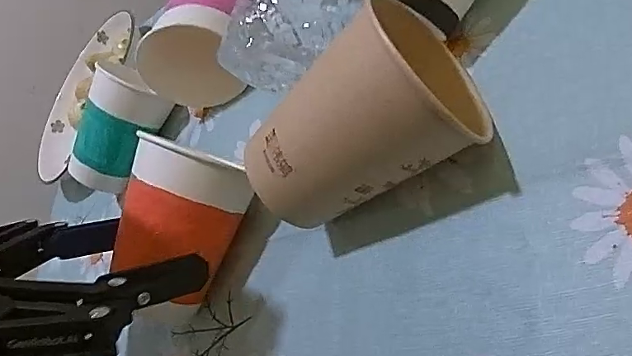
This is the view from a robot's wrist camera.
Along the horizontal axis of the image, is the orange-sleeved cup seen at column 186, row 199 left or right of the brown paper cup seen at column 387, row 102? left
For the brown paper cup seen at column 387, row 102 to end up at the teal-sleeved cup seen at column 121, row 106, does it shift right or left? left
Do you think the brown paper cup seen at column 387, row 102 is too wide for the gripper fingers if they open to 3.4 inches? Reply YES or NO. NO.
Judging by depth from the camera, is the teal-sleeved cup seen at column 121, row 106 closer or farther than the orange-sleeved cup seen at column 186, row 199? farther
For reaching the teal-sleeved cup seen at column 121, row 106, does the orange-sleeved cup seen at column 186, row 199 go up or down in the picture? up
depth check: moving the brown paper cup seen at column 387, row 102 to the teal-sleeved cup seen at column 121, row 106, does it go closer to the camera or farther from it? farther
